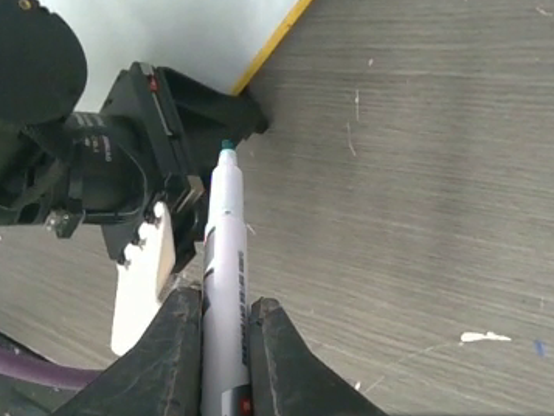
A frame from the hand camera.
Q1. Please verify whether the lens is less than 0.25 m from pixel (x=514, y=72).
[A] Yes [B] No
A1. [B] No

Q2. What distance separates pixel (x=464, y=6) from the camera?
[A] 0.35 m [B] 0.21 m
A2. [A] 0.35 m

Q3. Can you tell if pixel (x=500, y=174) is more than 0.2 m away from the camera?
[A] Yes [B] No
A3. [A] Yes

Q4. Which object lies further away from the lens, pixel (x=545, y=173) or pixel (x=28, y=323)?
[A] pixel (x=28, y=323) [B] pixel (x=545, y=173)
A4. [A] pixel (x=28, y=323)

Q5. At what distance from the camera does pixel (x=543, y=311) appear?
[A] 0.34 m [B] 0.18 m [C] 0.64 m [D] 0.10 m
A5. [A] 0.34 m

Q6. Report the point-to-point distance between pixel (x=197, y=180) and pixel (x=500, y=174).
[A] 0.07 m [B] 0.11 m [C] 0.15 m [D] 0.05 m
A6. [C] 0.15 m

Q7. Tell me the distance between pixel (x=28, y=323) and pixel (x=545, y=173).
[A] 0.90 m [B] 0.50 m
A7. [B] 0.50 m

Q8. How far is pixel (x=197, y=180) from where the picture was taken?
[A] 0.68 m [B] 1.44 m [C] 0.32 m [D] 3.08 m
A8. [C] 0.32 m

